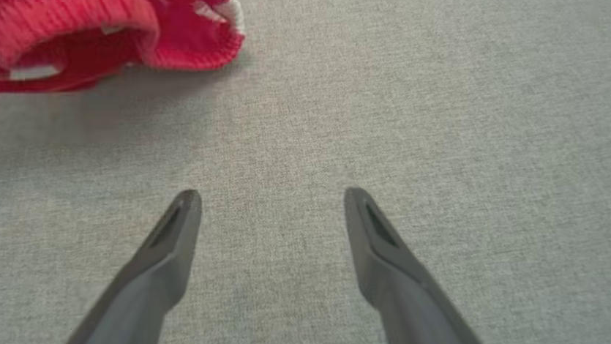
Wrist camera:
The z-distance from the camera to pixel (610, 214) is 7 inches.
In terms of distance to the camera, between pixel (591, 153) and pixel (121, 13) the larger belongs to pixel (591, 153).
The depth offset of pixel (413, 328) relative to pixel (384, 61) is -5 inches.
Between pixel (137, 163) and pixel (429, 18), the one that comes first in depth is pixel (137, 163).
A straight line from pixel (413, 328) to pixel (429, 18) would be 8 inches long.
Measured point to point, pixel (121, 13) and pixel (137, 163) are 3 inches apart.
